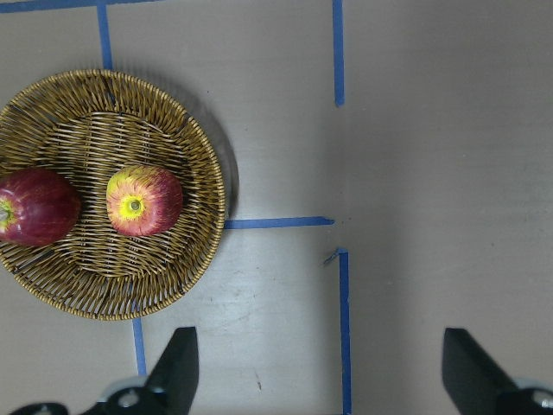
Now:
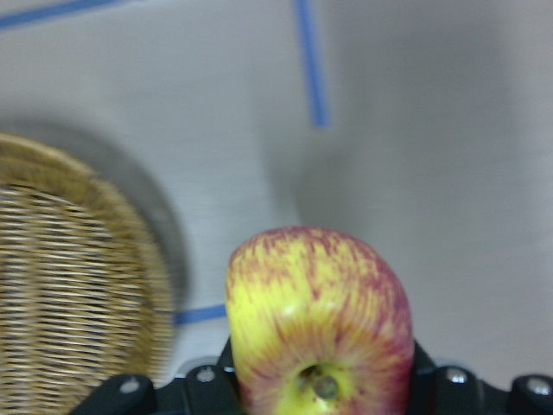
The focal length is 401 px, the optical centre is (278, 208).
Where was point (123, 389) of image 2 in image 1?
on the gripper
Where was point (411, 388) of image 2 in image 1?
on the gripper
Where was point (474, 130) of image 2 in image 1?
[494, 142]
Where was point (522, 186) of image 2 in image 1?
[521, 185]
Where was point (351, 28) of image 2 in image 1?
[421, 59]
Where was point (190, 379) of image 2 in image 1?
on the gripper
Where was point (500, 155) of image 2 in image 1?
[509, 161]
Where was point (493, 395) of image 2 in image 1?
on the gripper
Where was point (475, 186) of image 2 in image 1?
[488, 180]
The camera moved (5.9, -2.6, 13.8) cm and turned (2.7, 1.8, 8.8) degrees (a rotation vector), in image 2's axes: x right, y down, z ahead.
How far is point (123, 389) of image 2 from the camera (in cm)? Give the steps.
In image 1: it moves with the camera, so can't triangulate
Estimated depth ≈ 10.5 cm
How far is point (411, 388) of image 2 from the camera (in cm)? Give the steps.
In image 1: it moves with the camera, so can't triangulate
Estimated depth ≈ 12.0 cm
